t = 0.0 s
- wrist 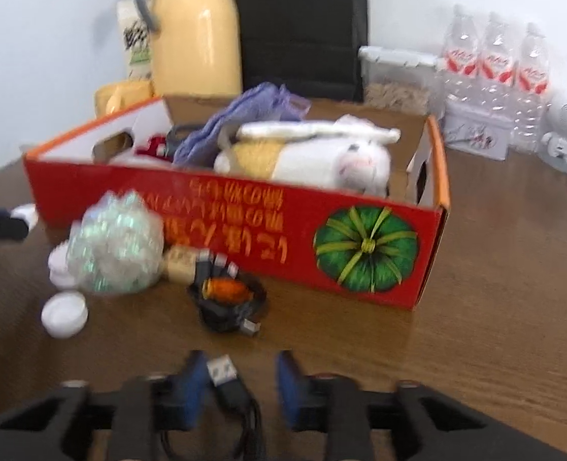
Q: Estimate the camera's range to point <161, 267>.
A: approximately 232 millimeters
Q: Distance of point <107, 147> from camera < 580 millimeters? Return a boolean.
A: true
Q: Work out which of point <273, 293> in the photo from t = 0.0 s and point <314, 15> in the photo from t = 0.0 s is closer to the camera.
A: point <273, 293> in the photo from t = 0.0 s
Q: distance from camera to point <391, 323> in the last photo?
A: approximately 213 millimeters
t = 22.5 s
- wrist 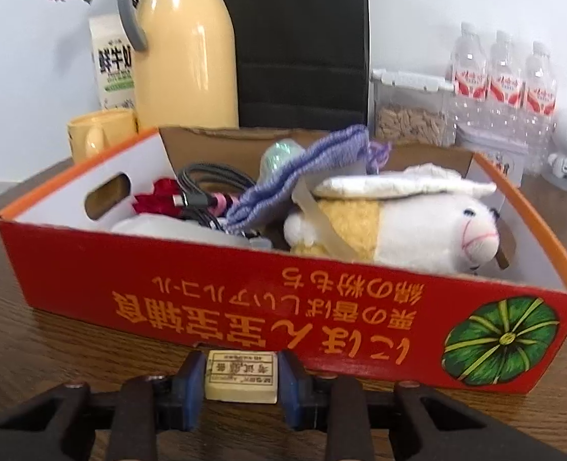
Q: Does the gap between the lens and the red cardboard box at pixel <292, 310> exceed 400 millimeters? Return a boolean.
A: false
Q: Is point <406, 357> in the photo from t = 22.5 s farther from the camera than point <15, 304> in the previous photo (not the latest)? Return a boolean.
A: false
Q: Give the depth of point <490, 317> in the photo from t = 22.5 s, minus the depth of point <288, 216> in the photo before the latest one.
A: -69 millimeters
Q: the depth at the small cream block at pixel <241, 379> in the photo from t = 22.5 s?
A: approximately 119 millimeters
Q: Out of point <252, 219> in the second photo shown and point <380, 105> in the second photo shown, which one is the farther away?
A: point <380, 105> in the second photo shown
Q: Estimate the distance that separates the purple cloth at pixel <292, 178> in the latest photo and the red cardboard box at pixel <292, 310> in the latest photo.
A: approximately 67 millimeters
